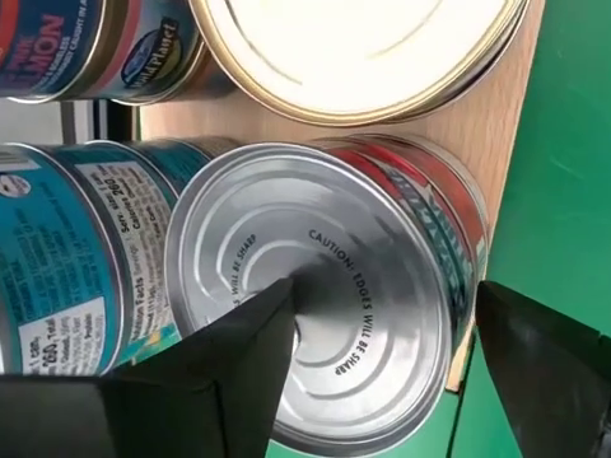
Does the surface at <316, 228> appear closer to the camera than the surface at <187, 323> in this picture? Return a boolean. true
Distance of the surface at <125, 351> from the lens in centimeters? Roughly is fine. Roughly 13 cm from the viewpoint.
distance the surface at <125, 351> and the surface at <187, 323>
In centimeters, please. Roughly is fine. Best guess: 2 cm.
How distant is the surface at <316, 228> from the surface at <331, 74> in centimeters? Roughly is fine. It comes to 4 cm.
